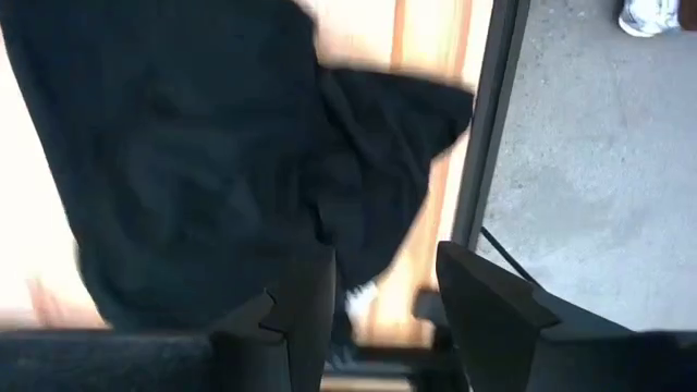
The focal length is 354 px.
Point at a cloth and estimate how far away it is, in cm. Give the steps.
Position in the image: (196, 164)
Edges: (49, 164), (429, 164)
Size in the image = 429 - 49 = 380 px
Actual size ≈ 24.1 cm
Distance from the camera = focal length * actual size / size in the image = 354 * 24.1 / 380 = 22.5 cm
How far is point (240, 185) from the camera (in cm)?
23.1
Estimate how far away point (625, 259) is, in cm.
109.5
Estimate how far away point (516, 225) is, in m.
1.040
